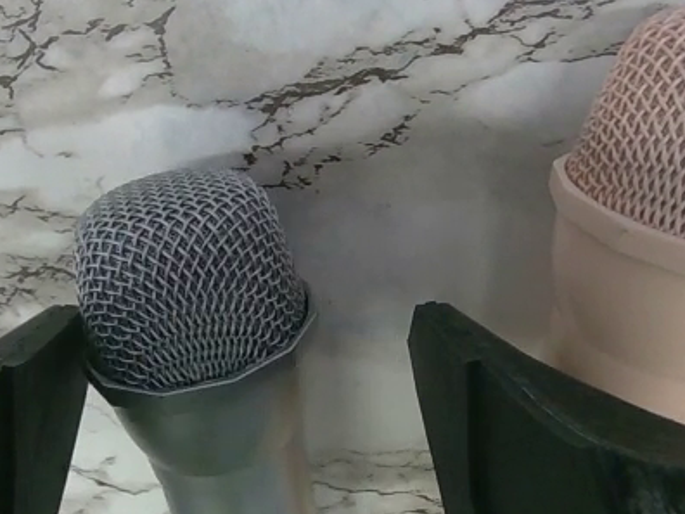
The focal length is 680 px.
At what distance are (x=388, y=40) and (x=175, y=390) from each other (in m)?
0.08

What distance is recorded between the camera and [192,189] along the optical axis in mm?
129

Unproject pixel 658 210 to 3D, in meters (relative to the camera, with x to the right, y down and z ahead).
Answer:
(0.046, -0.007, 0.104)

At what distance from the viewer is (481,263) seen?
0.16 meters

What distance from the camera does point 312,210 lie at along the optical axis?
15.6cm

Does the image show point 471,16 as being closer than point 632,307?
No

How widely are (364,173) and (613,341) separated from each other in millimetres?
62

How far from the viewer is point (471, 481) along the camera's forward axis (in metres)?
0.11

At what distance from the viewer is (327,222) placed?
0.516 ft

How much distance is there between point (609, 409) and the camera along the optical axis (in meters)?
0.09

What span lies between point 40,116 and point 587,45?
0.12m

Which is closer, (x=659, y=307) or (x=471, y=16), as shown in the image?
(x=659, y=307)

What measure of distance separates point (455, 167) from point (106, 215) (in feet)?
0.24

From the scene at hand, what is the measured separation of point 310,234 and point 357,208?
0.042 feet

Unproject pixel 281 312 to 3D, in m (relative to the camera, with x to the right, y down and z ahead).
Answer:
(-0.012, 0.011, 0.132)

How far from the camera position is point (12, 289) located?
176mm

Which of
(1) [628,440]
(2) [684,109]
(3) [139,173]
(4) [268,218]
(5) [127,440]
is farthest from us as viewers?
(5) [127,440]

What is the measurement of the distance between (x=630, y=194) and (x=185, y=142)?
0.306ft

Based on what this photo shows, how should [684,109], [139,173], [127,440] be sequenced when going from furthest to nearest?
[127,440], [139,173], [684,109]

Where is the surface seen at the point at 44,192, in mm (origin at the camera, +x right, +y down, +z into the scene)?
(-75, -16, 163)

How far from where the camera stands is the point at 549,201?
0.490ft

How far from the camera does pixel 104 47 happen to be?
146mm

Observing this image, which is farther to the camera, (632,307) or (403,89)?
(403,89)
